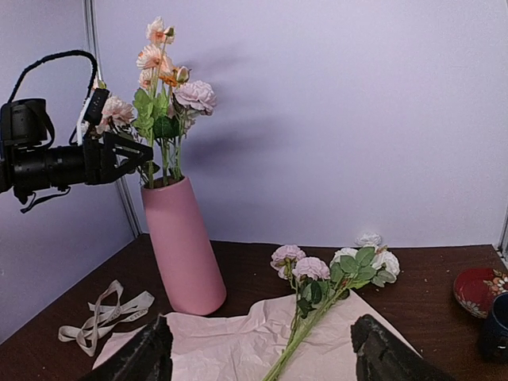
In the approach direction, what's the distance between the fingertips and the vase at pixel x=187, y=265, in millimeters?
294 millimeters
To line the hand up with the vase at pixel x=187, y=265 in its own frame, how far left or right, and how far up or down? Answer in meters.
left: 0.125 meters / down: 0.215 meters
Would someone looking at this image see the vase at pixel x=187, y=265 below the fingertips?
no
